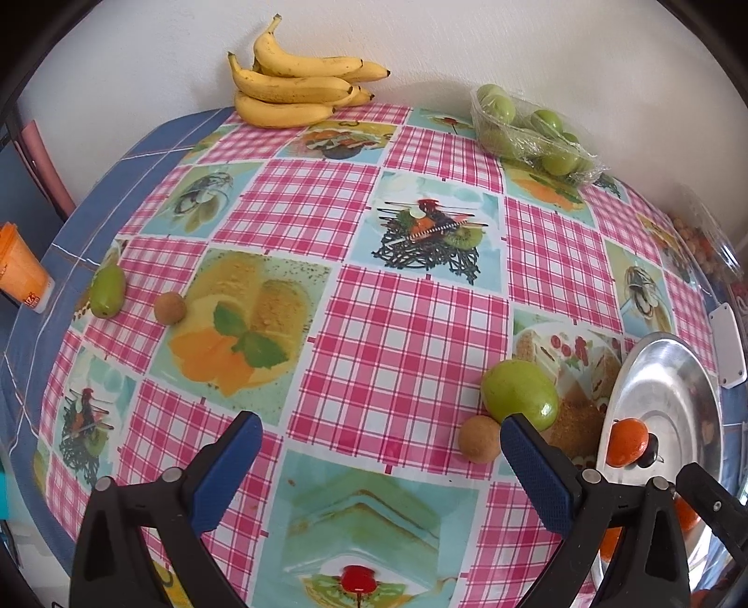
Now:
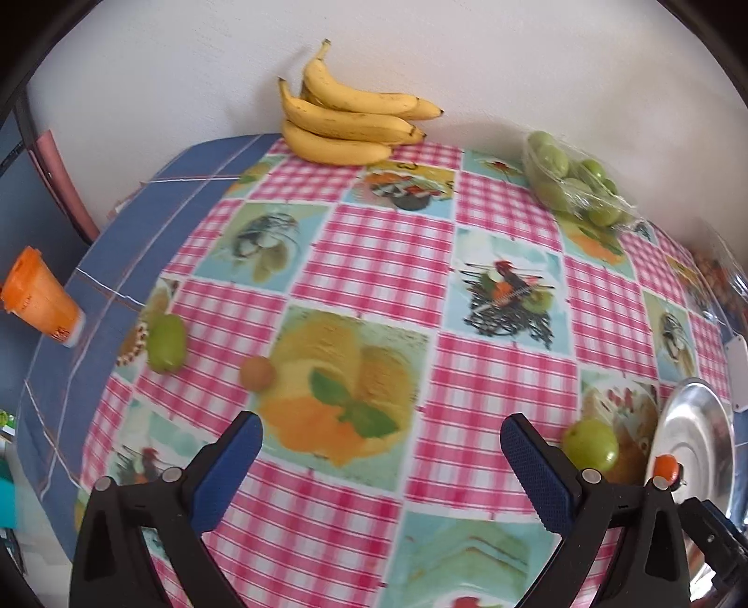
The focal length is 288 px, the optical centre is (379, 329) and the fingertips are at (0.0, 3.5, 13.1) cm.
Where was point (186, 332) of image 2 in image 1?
[126, 282]
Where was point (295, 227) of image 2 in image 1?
[229, 182]
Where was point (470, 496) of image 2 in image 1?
[362, 442]
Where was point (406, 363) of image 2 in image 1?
[303, 294]
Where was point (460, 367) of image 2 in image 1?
[361, 299]
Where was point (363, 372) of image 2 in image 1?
[261, 304]
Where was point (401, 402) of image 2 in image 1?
[293, 333]
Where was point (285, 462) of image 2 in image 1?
[183, 392]
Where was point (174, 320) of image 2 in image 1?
[115, 271]
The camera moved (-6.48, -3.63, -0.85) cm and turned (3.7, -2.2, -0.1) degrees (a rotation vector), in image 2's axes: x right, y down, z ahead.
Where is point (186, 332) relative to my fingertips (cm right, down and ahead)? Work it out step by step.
Match in image 1: (126, 282)
Lens distortion: too large to triangulate
Depth by eye ≈ 21.9 cm
Right of the camera ≈ -17.5 cm
Down from the camera ≈ 0.3 cm
From the fingertips = (right, down, depth) − fingertips = (-17.5, 0.3, 21.9) − (0.0, 3.5, 13.1) = (-17.5, -3.2, 8.8) cm
Is that point where the fingertips would close? no
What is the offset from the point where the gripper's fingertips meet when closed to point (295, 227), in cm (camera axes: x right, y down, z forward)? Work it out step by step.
Match in image 1: (229, 182)
Lens distortion: too large to triangulate
Depth by eye ≈ 27.6 cm
Right of the camera ≈ -8.7 cm
Down from the camera ≈ -10.6 cm
From the fingertips = (right, down, depth) − fingertips = (-8.7, -10.6, 27.6) − (0.0, 3.5, 13.1) = (-8.7, -14.1, 14.5) cm
Is that point where the fingertips would close? no
